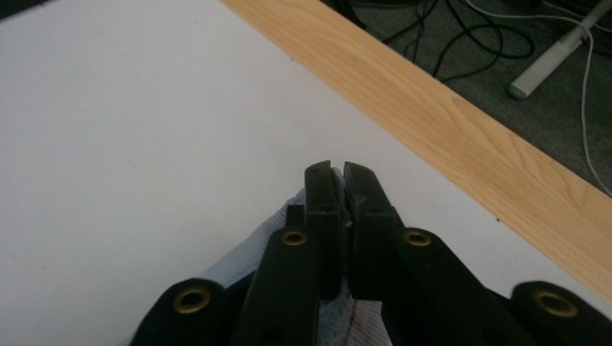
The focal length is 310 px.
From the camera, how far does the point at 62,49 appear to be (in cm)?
26.0

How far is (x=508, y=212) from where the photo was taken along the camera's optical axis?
9.28 inches

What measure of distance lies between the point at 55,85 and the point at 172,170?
126 mm

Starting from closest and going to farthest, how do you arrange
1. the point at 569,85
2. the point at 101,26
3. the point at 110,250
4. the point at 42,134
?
1. the point at 110,250
2. the point at 42,134
3. the point at 101,26
4. the point at 569,85

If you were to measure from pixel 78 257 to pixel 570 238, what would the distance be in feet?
1.09

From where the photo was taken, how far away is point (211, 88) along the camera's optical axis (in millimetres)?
250

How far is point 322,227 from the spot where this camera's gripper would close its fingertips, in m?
0.03

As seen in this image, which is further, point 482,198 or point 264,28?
point 264,28

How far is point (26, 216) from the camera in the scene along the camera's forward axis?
0.19 m

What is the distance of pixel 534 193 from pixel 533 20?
1.52 m

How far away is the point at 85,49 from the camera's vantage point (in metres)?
0.26

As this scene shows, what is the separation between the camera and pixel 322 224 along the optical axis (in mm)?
79

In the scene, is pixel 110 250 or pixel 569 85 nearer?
pixel 110 250

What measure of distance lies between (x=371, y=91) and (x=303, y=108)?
76 millimetres

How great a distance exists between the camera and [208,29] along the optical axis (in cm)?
28.3

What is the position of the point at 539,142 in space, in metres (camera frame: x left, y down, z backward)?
(-0.781, -0.102, -1.041)

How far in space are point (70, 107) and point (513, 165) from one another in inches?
13.80

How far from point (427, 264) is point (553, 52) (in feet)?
5.08

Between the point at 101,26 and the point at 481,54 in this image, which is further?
the point at 481,54

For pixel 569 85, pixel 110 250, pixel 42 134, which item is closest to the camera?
pixel 110 250

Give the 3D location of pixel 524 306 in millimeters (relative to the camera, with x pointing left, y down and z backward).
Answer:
(-40, 25, -57)

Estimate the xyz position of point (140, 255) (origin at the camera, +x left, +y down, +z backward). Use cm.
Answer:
(9.9, 5.0, -18.7)

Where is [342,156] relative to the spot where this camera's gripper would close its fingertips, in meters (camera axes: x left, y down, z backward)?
(-0.018, -0.018, -0.115)

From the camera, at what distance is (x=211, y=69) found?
26.0 centimetres

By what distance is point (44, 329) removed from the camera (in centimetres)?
16.6

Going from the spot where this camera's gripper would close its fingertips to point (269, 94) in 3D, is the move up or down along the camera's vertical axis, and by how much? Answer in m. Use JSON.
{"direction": "up", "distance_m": 0.069}

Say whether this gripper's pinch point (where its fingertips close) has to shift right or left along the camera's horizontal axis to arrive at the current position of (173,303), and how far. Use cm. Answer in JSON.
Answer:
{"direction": "left", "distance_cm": 3.3}
